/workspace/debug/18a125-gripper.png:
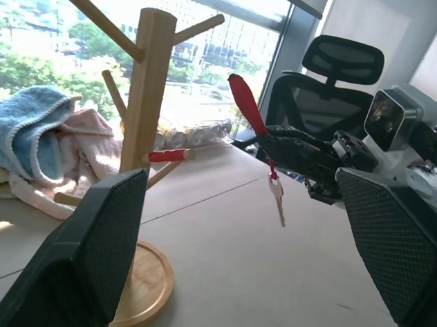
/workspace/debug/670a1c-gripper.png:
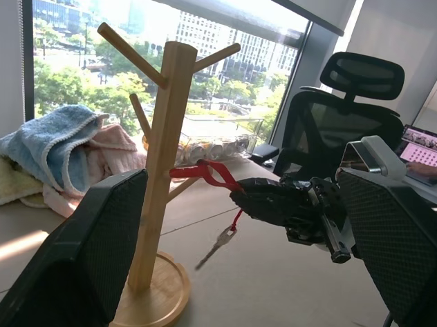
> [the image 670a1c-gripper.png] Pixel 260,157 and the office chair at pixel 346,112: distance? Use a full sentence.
The real-world distance between pixel 260,157 and the office chair at pixel 346,112 is approximately 0.458 m.
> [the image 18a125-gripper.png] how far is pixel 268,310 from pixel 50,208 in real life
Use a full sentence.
The straight-line distance between pixel 50,208 and pixel 268,310 is 0.320 m.
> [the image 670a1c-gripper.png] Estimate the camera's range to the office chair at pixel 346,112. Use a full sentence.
The depth of the office chair at pixel 346,112 is 1.146 m.
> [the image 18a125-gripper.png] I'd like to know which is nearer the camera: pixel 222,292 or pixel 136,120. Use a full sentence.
Of pixel 222,292 and pixel 136,120, nearest the camera position is pixel 136,120.
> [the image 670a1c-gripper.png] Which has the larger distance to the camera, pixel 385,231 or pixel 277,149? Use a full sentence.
For pixel 385,231 versus pixel 277,149, the deeper object is pixel 277,149.
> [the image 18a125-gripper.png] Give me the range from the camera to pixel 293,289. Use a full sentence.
The depth of pixel 293,289 is 0.365 m.
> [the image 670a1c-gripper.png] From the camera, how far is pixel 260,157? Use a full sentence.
The picture puts pixel 260,157 at a depth of 0.999 m.
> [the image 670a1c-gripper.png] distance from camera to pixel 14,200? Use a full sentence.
The camera sees pixel 14,200 at a depth of 0.428 m.
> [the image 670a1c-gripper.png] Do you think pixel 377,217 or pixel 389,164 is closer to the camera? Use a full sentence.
Between pixel 389,164 and pixel 377,217, the nearer to the camera turns out to be pixel 377,217.
